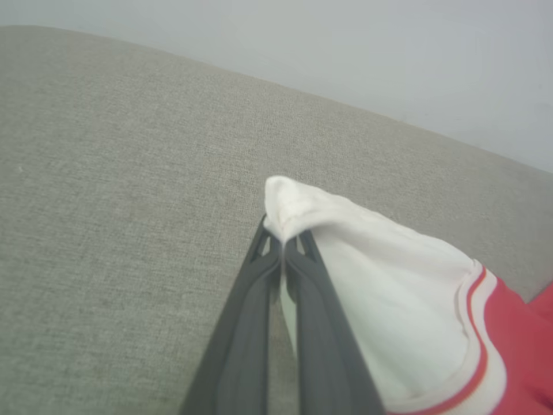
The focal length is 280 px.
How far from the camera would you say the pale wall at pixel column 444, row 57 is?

19in

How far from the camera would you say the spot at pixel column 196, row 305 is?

6in

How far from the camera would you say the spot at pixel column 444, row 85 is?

21in

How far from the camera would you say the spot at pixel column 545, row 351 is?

7in

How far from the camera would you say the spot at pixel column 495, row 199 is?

12in

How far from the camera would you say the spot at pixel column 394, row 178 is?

11in

